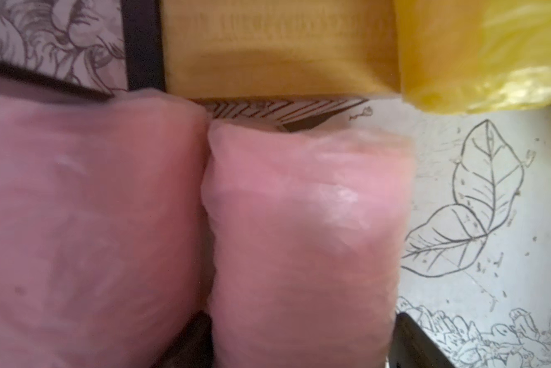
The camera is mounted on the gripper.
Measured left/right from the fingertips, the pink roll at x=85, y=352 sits 2.0 inches left.
